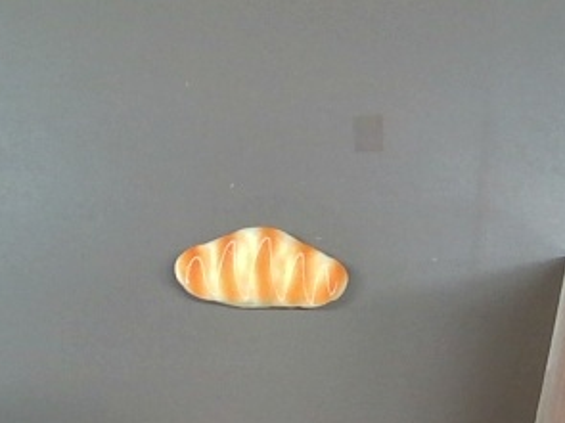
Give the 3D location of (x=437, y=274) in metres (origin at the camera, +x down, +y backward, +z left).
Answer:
(0.052, -0.603, -0.127)

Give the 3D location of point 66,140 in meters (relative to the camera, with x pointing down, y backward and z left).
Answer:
(-0.055, -0.622, 0.175)

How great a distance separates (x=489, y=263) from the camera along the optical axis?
602mm

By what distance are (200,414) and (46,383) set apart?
129 millimetres

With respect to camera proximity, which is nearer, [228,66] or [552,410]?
[552,410]

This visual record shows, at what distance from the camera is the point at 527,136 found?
609mm

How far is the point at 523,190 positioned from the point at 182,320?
298 mm

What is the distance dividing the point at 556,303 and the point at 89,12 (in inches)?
17.58

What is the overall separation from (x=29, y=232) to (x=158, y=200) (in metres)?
0.108

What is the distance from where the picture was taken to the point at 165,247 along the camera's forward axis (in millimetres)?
613

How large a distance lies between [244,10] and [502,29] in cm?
20.9

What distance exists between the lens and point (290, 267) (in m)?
0.578

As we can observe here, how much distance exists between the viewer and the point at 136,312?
0.608 m

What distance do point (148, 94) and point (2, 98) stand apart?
0.387ft

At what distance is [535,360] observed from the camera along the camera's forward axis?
0.593 metres

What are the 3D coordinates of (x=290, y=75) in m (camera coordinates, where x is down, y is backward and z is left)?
(-0.107, -0.620, -0.007)

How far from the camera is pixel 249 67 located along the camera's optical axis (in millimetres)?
622

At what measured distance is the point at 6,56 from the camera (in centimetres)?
62.9

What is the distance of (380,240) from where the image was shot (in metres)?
0.608

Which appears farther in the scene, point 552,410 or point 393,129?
point 393,129

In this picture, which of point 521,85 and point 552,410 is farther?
point 521,85
